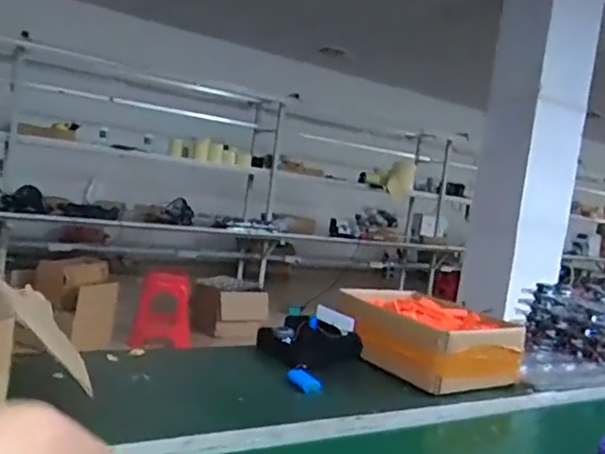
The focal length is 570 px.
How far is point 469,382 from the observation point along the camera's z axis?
3.718 ft

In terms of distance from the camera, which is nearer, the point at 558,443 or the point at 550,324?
the point at 558,443

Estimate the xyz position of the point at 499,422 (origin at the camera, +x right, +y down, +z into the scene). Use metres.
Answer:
(0.438, 0.434, 1.265)

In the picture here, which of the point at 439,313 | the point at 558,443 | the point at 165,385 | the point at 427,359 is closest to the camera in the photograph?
the point at 165,385

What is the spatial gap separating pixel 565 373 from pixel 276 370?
0.673m

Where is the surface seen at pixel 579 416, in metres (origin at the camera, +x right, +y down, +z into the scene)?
(0.686, 0.470, 1.406)

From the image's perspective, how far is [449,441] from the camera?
1.227m

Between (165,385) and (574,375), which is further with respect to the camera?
(574,375)

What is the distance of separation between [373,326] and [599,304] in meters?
0.740

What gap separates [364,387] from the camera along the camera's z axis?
47.70 inches

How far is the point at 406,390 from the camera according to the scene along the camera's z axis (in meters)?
1.144

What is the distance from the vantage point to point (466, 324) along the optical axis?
1217 mm

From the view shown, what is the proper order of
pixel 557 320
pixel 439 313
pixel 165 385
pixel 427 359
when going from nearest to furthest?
pixel 165 385 → pixel 427 359 → pixel 439 313 → pixel 557 320

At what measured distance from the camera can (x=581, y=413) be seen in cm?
141.2

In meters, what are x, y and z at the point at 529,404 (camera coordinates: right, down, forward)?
(0.458, 0.357, 1.148)

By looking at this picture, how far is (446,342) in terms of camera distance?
1073 millimetres

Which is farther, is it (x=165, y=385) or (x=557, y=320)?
(x=557, y=320)

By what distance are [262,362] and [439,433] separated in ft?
1.353

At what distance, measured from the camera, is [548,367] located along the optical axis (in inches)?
51.22

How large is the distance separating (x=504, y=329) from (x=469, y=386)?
13.8cm

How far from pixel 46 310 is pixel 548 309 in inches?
51.09

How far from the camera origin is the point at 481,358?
1.140 metres

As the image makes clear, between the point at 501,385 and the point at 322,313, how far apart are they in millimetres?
435
